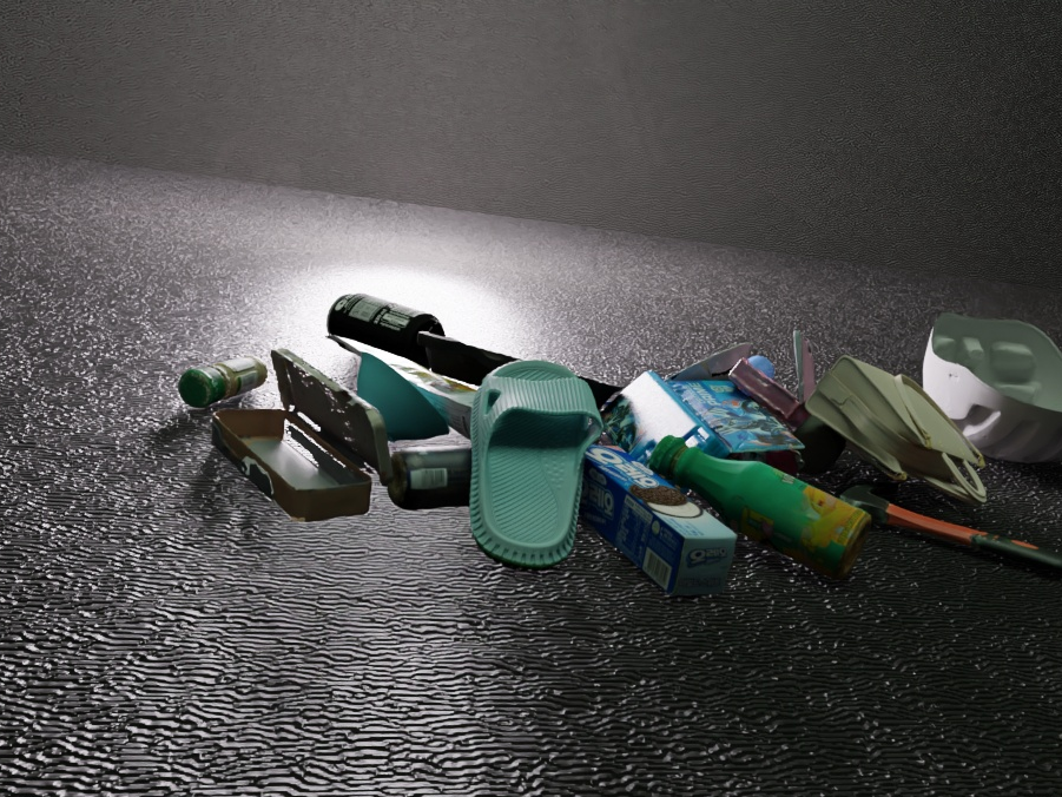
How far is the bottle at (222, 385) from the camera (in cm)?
116.9
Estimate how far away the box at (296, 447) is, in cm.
98.4
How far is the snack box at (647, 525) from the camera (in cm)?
97.0
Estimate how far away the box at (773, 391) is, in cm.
132.5
